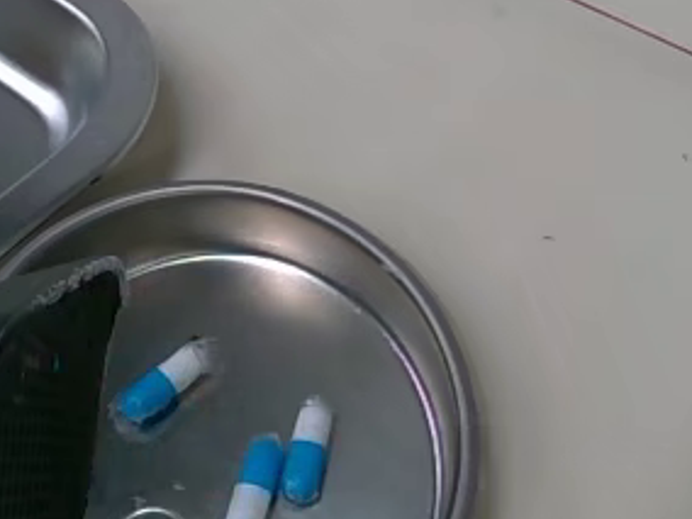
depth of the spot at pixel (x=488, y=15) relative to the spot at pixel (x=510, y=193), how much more 0.040 m
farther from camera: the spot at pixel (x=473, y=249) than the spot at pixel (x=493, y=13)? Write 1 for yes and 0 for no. 0
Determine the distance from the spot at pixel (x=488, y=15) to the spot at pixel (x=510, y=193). 0.068 m
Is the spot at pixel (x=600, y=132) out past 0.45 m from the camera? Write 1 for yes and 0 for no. 0
